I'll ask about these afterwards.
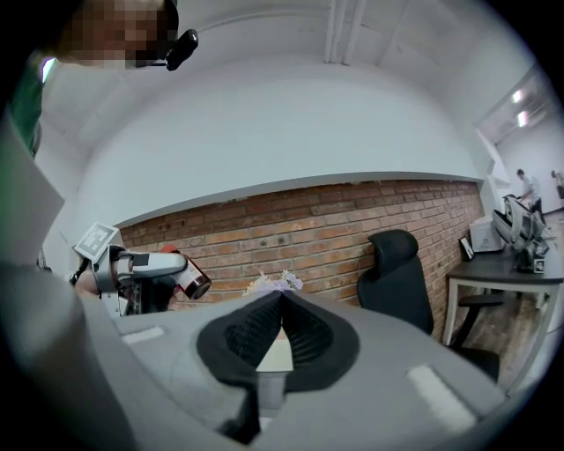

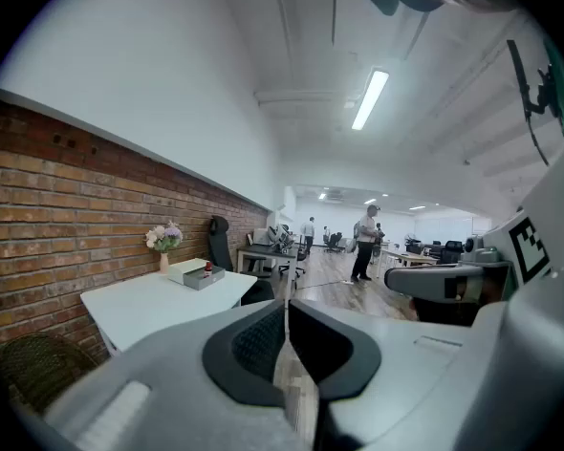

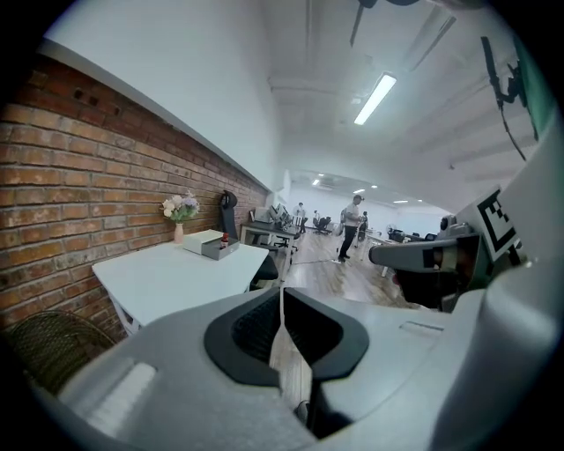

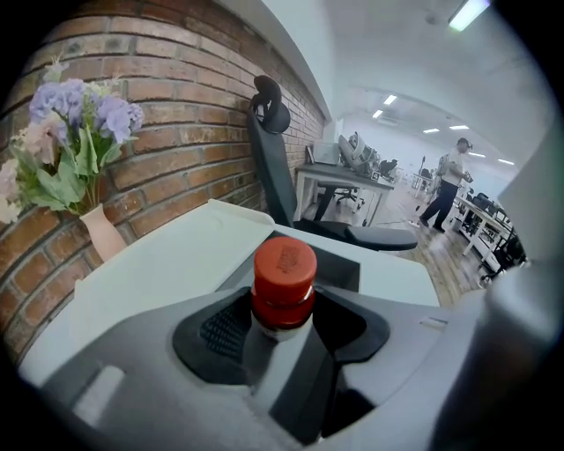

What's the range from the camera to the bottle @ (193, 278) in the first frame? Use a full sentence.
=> The bottle @ (193, 278) in the first frame appears at a camera distance of 6.3 in.
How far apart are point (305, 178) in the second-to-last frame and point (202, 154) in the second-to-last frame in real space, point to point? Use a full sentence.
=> Point (305, 178) in the second-to-last frame and point (202, 154) in the second-to-last frame are 176.4 in apart.
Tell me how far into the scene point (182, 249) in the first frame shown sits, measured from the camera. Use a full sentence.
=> Point (182, 249) in the first frame shown appears at a camera distance of 24.2 in.
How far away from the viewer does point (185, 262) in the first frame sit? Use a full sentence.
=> Measured from the camera, point (185, 262) in the first frame is 6.5 in away.
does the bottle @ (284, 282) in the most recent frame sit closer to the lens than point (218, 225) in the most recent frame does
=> yes
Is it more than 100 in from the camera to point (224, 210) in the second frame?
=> no
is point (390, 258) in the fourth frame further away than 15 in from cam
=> no
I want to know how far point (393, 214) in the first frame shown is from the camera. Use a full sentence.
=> The camera sees point (393, 214) in the first frame shown at a depth of 24.3 in.
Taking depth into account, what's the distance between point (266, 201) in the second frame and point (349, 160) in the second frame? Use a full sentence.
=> The vector from point (266, 201) in the second frame to point (349, 160) in the second frame has a length of 83.5 in.
